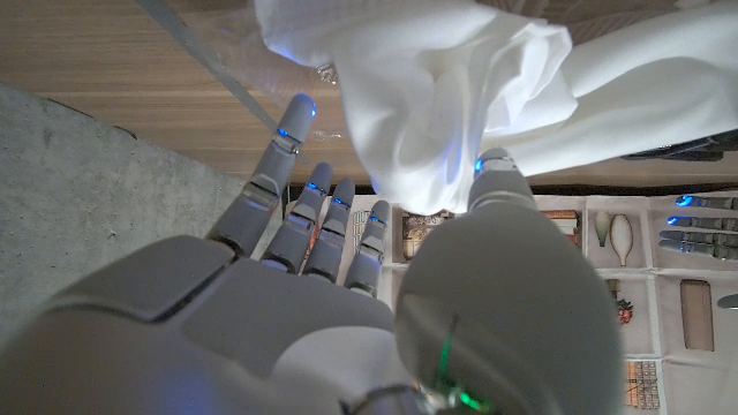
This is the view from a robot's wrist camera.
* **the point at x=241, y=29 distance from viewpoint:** 18.0 cm
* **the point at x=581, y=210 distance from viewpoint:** 66.2 cm
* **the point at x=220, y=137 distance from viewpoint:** 38.6 cm
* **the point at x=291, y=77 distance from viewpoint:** 23.4 cm
